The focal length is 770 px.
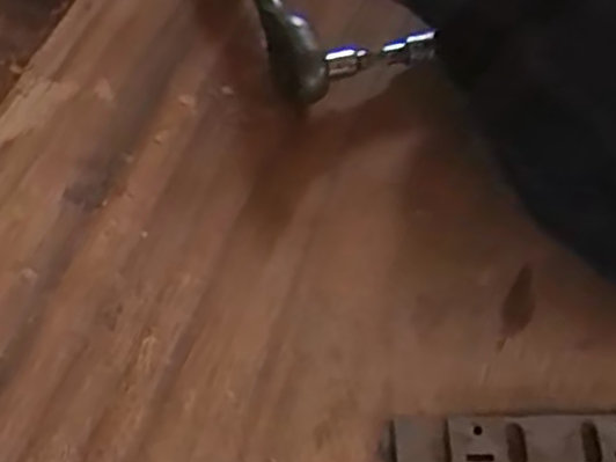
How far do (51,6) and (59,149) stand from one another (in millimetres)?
961

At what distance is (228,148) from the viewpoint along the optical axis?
0.31m

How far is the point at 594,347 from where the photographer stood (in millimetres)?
291

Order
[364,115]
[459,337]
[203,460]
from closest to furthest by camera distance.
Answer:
[203,460]
[459,337]
[364,115]

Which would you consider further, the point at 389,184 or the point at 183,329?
the point at 389,184

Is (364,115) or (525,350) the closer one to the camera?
(525,350)

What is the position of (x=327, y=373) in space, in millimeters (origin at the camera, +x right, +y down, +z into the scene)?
(7, 51, 279)

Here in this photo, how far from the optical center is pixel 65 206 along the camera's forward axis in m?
0.29

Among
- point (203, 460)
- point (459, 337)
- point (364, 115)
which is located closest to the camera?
point (203, 460)

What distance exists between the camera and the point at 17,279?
0.28m

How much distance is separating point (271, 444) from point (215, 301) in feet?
0.18

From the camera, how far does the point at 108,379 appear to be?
27.1 centimetres

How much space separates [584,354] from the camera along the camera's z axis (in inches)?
11.41

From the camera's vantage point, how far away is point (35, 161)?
29.6cm

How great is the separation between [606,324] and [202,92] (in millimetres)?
180

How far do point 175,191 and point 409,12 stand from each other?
0.13 m

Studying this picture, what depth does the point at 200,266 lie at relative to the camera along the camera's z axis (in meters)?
0.29

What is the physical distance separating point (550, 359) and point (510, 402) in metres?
0.02

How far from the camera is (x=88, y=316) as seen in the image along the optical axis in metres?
0.28

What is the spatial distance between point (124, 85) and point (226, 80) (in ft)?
0.14

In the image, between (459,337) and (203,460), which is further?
(459,337)

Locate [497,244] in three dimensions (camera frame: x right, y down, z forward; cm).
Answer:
(7.3, 0.5, 30.1)

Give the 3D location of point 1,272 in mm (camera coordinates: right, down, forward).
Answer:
(-113, 15, 281)
